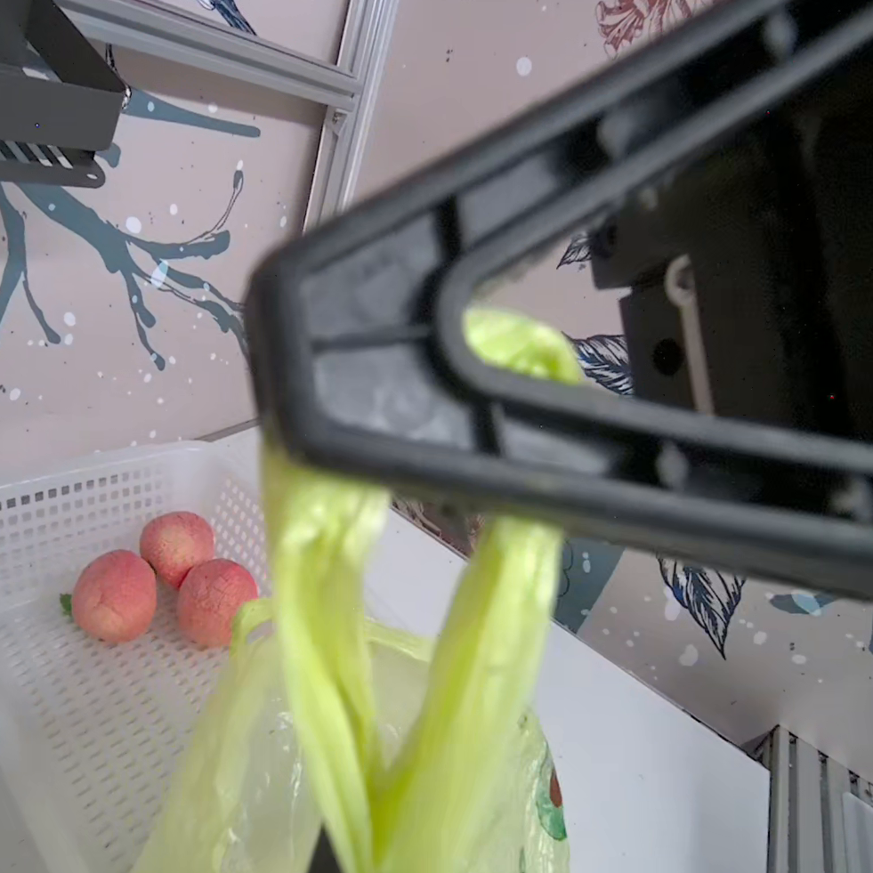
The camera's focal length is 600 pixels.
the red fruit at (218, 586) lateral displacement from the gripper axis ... Left by 0.116 meters
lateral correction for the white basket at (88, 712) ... Left
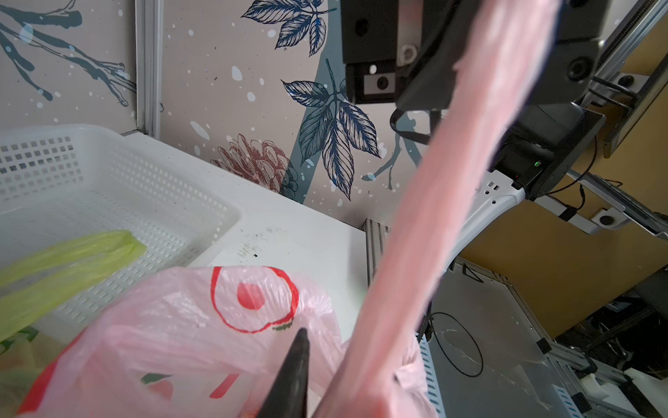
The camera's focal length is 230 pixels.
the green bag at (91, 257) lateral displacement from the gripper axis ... Left by 0.181 meters
